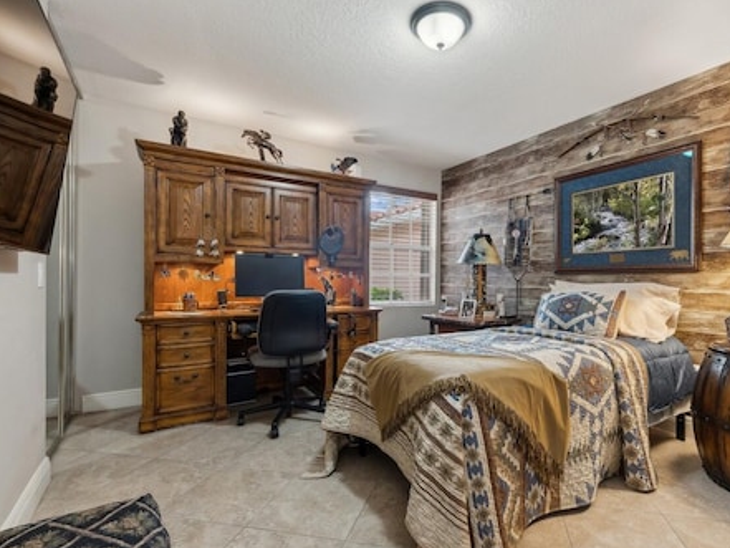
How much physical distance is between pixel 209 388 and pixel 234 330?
18.7 inches

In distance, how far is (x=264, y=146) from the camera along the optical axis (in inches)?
147

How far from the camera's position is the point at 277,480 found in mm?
2167

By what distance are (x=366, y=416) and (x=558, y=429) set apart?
0.98 m

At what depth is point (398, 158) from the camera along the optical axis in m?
4.55

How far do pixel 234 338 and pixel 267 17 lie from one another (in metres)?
2.39

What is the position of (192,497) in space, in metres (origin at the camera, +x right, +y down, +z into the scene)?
(-0.82, 1.11, 2.07)

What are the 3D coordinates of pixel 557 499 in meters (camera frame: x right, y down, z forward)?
(0.89, 1.03, 1.64)

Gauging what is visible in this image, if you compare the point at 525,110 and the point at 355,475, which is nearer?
the point at 355,475

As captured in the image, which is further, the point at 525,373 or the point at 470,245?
the point at 470,245

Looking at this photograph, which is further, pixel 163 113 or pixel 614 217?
pixel 163 113

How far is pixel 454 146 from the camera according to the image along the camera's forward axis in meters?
4.08

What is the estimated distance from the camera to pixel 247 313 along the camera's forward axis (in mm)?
3220

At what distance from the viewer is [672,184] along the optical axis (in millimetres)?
2480

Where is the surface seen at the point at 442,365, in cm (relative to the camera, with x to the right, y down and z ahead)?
(37, 41, 172)

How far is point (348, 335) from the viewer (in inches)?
145

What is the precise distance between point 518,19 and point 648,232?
178cm

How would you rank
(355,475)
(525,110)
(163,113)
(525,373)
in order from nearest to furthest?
(525,373)
(355,475)
(525,110)
(163,113)

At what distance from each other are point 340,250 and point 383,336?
126 centimetres

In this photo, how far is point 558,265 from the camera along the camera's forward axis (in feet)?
10.9

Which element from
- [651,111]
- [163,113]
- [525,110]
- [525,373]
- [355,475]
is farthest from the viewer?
[163,113]

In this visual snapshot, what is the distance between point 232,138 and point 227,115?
0.92 ft

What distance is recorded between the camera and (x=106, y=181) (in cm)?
356
